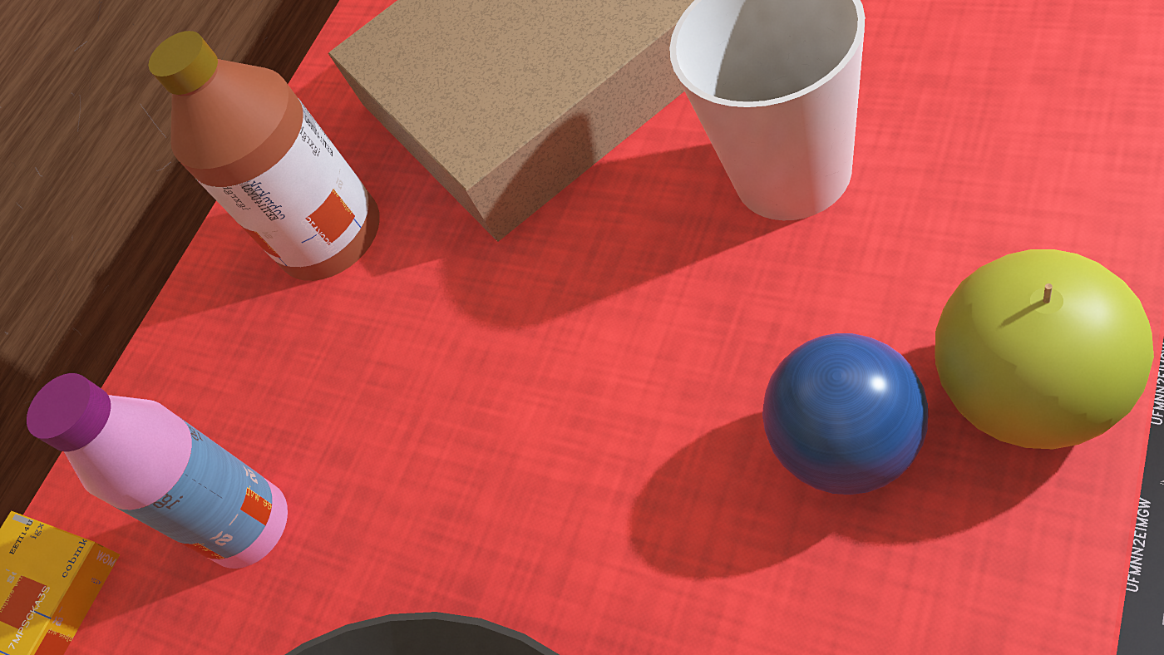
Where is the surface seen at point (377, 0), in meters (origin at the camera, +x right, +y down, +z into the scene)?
(-0.145, -0.233, 0.737)

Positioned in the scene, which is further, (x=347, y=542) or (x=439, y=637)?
(x=347, y=542)

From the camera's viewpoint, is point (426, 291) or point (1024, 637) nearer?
point (1024, 637)

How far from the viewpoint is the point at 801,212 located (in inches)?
20.88

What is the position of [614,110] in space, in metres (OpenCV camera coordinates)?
(0.018, -0.121, 0.579)

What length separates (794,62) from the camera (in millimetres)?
528

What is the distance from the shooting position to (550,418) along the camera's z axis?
0.519m

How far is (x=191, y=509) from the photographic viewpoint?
18.70 inches

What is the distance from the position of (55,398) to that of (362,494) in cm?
15.6

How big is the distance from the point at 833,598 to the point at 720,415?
0.101 meters

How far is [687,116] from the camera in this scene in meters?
0.595

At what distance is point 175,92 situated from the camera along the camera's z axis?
0.512 metres

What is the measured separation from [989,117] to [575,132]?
0.217m

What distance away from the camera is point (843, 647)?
423mm

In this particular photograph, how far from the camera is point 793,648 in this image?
0.429 meters

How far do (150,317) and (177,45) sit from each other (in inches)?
7.76

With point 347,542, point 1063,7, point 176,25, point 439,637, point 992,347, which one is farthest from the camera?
point 176,25
